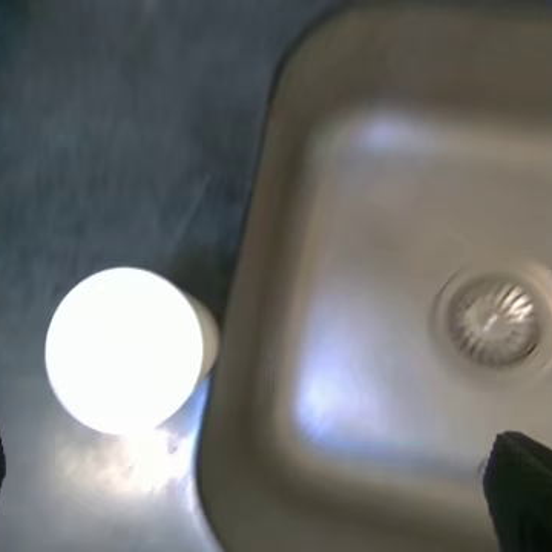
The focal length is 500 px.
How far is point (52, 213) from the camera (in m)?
0.328
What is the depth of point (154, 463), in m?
0.308
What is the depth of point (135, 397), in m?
0.218
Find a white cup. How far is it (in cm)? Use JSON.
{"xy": [126, 351], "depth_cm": 22.0}
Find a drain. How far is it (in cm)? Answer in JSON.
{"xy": [499, 313], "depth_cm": 28.5}
